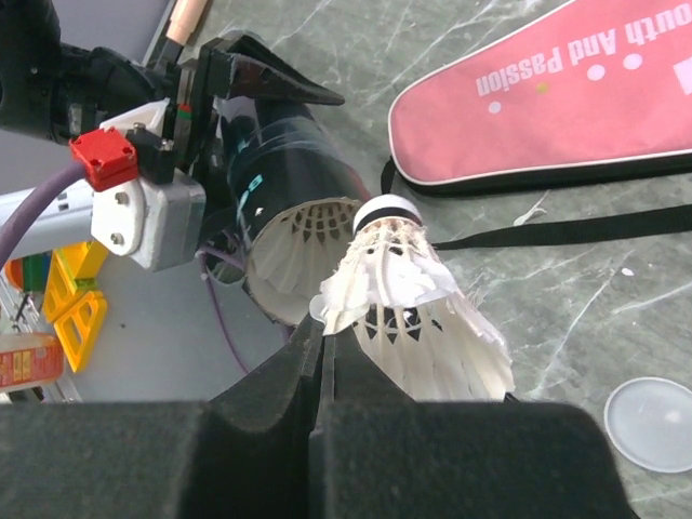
Q: Less than 66 centimeters from the camera: is that where the surface at (661,311) is?
A: yep
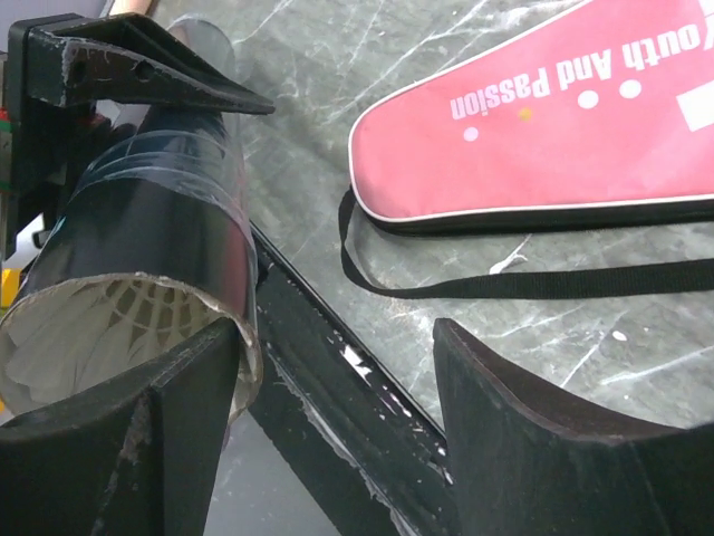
Q: Less than 98 centimeters from the camera: is that where the surface at (337,182) is?
A: yep
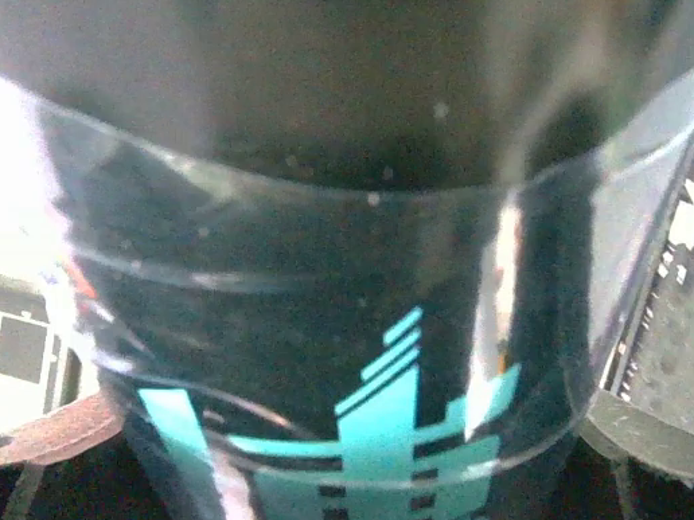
Q: Less than 20 centimeters from the camera: is that where the surface at (27,364) is?
A: nope
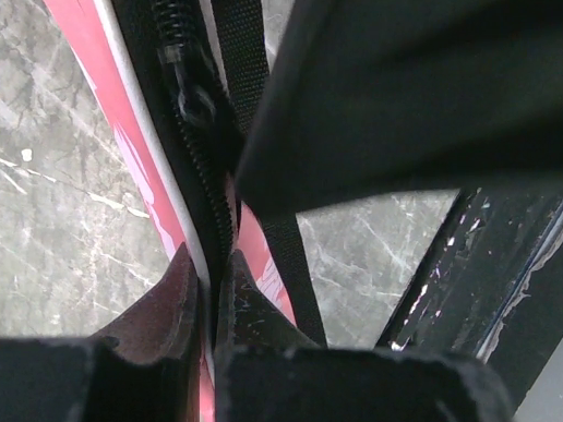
Q: Less than 60 centimeters from the camera: is that where the surface at (47,234) is?
A: yep
